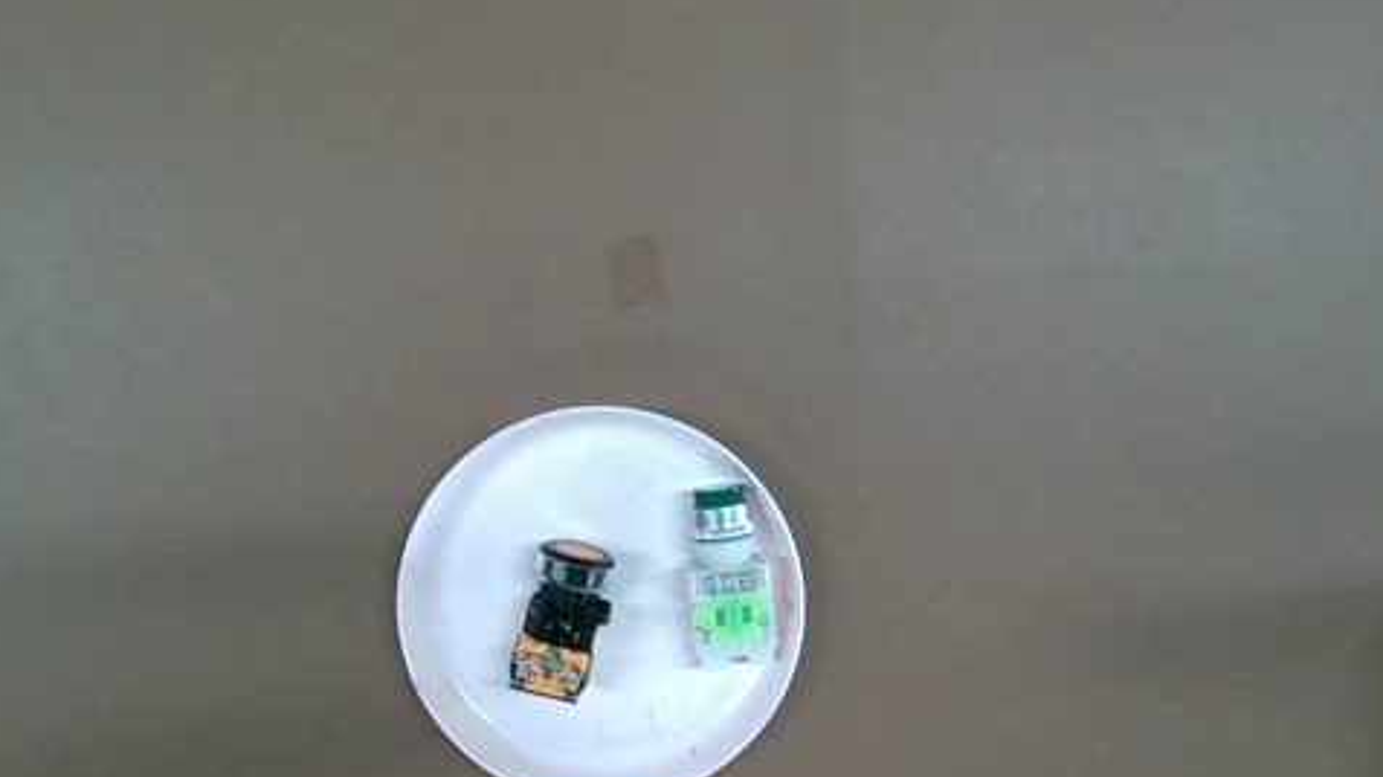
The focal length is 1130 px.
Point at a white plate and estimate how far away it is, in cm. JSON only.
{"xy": [604, 474], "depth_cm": 51.6}
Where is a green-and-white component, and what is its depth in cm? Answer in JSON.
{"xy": [734, 587], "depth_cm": 49.5}
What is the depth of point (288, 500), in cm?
51.6
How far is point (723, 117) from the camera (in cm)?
49.8
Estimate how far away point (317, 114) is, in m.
0.494
